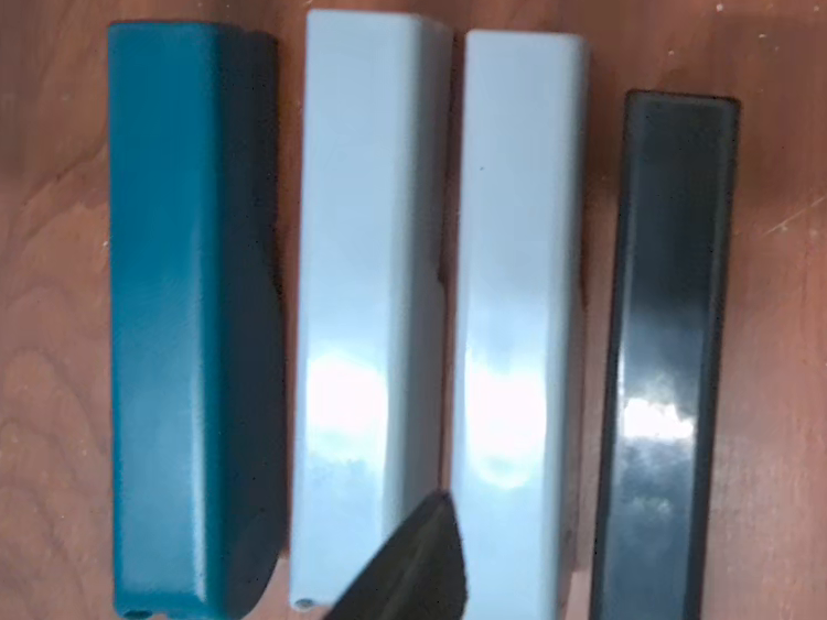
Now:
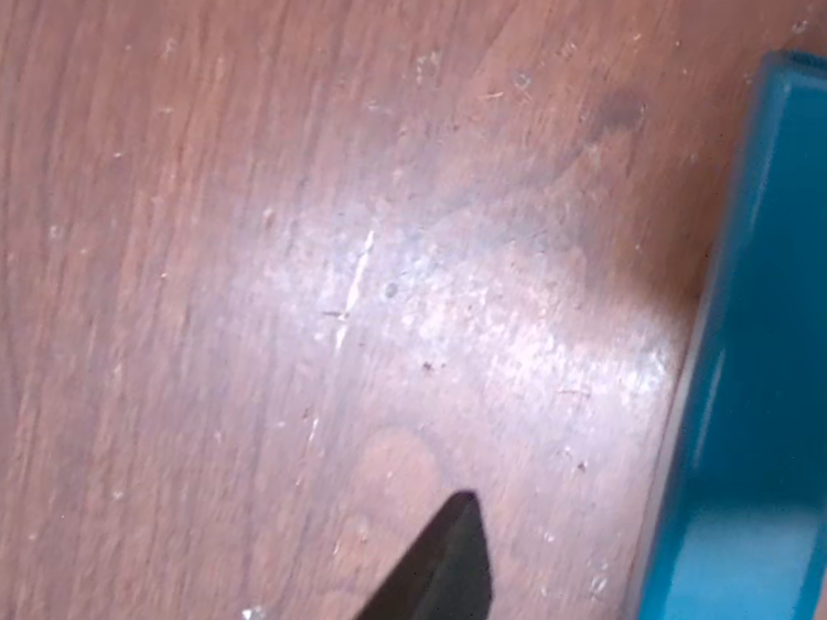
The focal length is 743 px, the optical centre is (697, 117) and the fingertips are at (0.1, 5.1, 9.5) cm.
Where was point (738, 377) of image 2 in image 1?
[129, 210]
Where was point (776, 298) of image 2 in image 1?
[140, 155]
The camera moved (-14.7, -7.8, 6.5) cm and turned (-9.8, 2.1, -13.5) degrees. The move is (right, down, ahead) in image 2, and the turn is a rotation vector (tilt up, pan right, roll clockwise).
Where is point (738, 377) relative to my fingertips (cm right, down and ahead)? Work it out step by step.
Same point in image 1: (129, 210)
Lens distortion: small
Without the rotation = (129, 210) rotated by (9.8, -2.1, 13.5) degrees = (88, -59)
Parallax in x = 88 - 738 = -650 px
Pixels from centre = 88 - 697 = -609 px
Depth = (focal length * move right - pixels from centre * move ahead) / parallax = (743 * (-14.7) - (-609) * 6.5) / (-650) = (-10922.1 - (-3958.5)) / (-650) = -6963.6 / (-650) = 10.7 cm
Right of the camera: about 0.6 cm
Down from the camera: about 3.5 cm
From the fingertips = (right, down, depth) - fingertips = (0.6, 3.5, 10.7) - (0.1, 5.1, 9.5) = (0.5, -1.6, 1.2) cm
Between the fingers? no
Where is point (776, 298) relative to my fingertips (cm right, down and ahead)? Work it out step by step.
Same point in image 1: (140, 155)
Lens distortion: small
Without the rotation = (140, 155) rotated by (9.8, -2.1, 13.5) degrees = (106, -114)
Parallax in x = 106 - 776 = -670 px
Pixels from centre = 106 - 697 = -591 px
Depth = (focal length * move right - pixels from centre * move ahead) / parallax = (743 * (-14.7) - (-591) * 6.5) / (-670) = (-10922.1 - (-3841.5)) / (-670) = -7080.6 / (-670) = 10.6 cm
Right of the camera: about 1.1 cm
Down from the camera: about 2.4 cm
From the fingertips = (right, down, depth) - fingertips = (1.1, 2.4, 10.6) - (0.1, 5.1, 9.5) = (1.0, -2.7, 1.1) cm
Between the fingers? no
